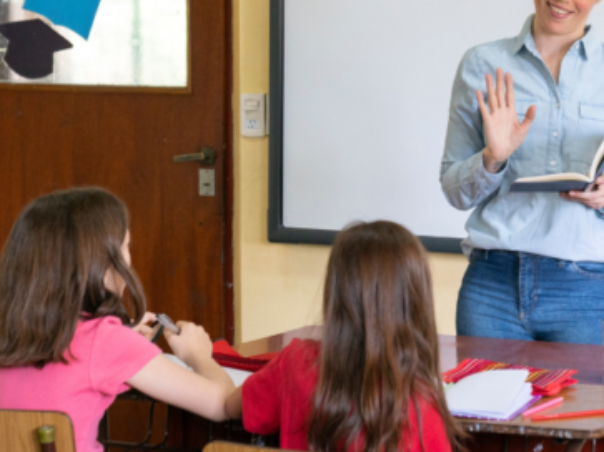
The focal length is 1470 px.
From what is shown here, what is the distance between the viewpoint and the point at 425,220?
416cm

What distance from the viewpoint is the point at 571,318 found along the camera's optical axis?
2.88 m

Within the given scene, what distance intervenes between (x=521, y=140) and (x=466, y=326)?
0.41 metres

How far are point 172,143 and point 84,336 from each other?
2.16 meters

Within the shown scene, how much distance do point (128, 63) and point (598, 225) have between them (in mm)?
2146

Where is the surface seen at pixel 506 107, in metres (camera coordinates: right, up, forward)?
(0.39, 0.23, 2.80)

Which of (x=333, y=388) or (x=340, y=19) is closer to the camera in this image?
(x=333, y=388)

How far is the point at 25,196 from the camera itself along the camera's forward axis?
4831mm

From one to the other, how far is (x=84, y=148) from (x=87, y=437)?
91.7 inches

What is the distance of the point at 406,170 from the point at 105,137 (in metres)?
1.03

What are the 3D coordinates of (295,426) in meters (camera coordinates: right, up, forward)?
(-0.01, -0.30, 2.26)

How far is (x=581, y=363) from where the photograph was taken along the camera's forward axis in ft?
8.74

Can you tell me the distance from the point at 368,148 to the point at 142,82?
2.66 feet

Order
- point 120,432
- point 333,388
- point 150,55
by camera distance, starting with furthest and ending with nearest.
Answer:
point 150,55 → point 120,432 → point 333,388

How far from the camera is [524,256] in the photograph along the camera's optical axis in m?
2.85

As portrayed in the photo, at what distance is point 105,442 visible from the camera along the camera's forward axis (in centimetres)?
279

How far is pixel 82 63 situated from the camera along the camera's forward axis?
4.70 m

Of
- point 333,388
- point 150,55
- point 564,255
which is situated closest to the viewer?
point 333,388

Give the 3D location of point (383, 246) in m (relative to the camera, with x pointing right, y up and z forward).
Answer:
(0.12, -0.03, 2.15)

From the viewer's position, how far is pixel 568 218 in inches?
111

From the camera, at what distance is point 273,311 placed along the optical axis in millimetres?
4440

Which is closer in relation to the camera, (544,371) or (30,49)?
(544,371)

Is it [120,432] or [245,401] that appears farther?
[120,432]
